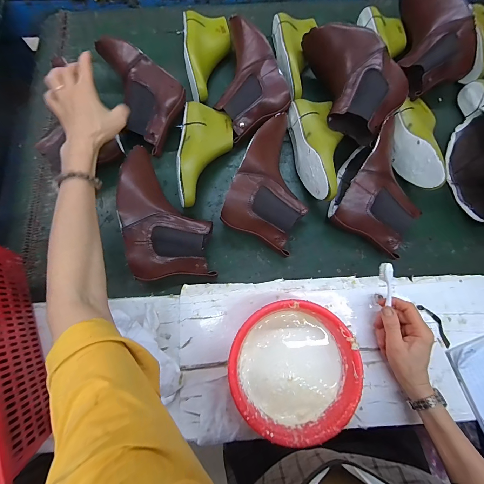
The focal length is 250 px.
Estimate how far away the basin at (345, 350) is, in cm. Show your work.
Opposite edges: (294, 299), (295, 448)
Physical span ≈ 23.7 cm
Span in the image = √((295 − 294)² + (448 − 299)²) = 149 px
Depth = focal length × physical span / span in the image = 250 × 23.7 / 149 = 39.8 cm
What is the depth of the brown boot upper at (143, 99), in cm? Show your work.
Opposite edges: (94, 42), (174, 122)
Physical span ≈ 24.0 cm
Span in the image = √((174 − 94)² + (122 − 42)²) = 113 px
Depth = focal length × physical span / span in the image = 250 × 24.0 / 113 = 53.1 cm
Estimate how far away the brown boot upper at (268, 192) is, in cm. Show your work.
Opposite edges: (285, 112), (235, 229)
Physical span ≈ 24.9 cm
Span in the image = √((285 − 235)² + (229 − 112)²) = 127 px
Depth = focal length × physical span / span in the image = 250 × 24.9 / 127 = 49.0 cm
